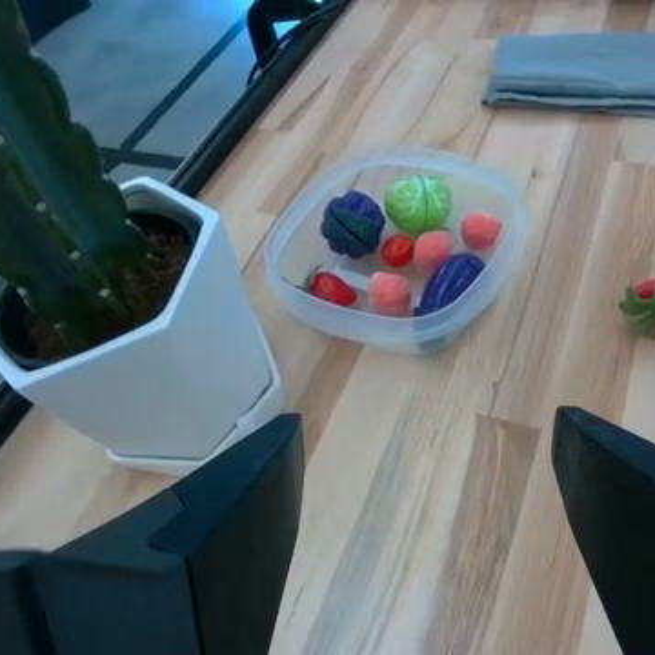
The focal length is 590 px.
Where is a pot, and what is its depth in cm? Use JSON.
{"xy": [157, 337], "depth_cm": 27.6}
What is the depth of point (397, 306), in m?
0.41
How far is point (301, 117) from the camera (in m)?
0.61
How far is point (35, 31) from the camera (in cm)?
297.3
